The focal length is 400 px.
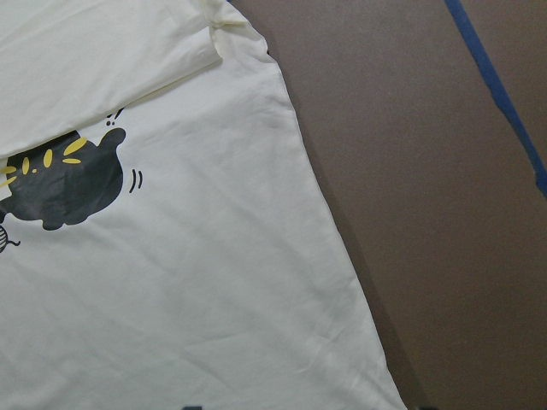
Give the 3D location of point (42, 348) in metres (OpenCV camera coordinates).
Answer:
(-0.208, 0.130, 0.353)

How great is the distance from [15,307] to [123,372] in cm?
13.0

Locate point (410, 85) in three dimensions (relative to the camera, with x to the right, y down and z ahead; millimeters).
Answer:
(105, -91, 304)

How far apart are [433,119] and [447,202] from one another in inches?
2.50

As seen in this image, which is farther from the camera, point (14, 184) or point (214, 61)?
point (14, 184)

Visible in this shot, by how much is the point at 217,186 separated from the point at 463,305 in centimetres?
20.6

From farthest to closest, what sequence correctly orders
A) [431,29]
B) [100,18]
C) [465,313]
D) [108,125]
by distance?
[100,18], [108,125], [431,29], [465,313]

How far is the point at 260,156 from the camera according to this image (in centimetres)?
32.8

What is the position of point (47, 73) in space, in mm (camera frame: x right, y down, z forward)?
(-235, -135, 409)

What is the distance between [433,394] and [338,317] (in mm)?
79

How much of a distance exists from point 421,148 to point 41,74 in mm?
383

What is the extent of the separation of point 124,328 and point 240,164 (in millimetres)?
170

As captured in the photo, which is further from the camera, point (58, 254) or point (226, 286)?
point (58, 254)

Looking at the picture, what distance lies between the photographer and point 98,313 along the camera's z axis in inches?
13.54

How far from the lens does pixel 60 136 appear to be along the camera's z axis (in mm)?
391

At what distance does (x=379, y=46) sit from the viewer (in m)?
0.316

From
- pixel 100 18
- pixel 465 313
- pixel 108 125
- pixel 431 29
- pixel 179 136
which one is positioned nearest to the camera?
pixel 465 313

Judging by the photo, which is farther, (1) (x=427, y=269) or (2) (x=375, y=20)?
(2) (x=375, y=20)

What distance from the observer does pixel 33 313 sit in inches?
14.24

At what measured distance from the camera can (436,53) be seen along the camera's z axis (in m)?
0.303

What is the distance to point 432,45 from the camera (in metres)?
0.305

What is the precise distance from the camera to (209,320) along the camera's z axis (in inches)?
12.44

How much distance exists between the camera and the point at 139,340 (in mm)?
330
